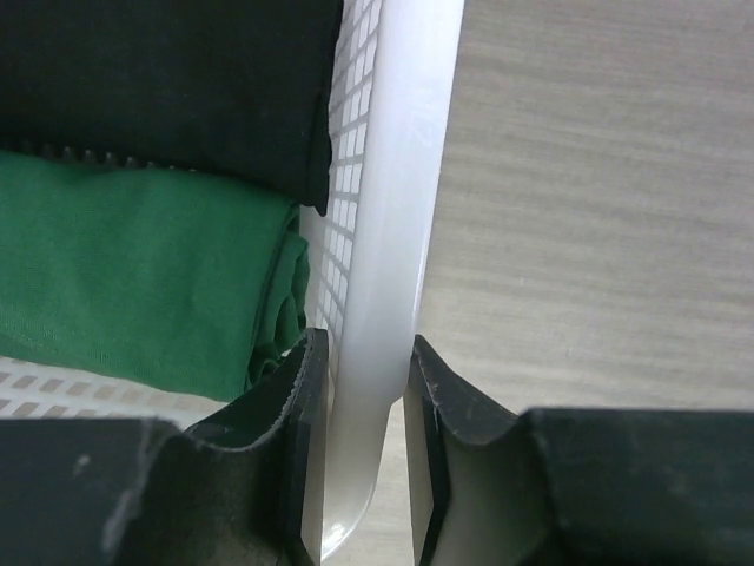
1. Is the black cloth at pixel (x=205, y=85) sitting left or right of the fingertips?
Left
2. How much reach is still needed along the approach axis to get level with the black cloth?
0.106 m
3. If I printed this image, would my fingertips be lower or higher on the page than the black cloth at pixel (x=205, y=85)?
Lower
